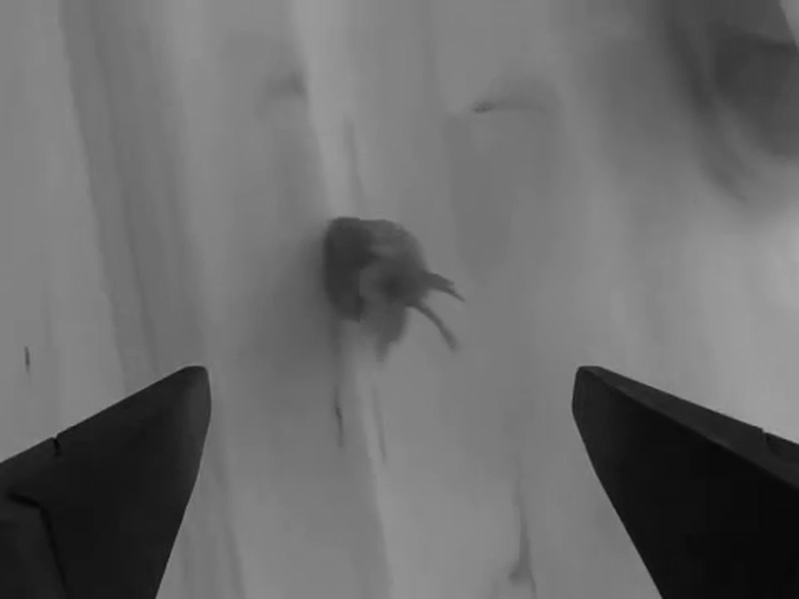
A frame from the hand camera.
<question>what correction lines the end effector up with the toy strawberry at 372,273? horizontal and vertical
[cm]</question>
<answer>Left: 0.6 cm, up: 1.0 cm.</answer>
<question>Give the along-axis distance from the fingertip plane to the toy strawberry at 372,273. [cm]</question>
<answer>~4.3 cm.</answer>
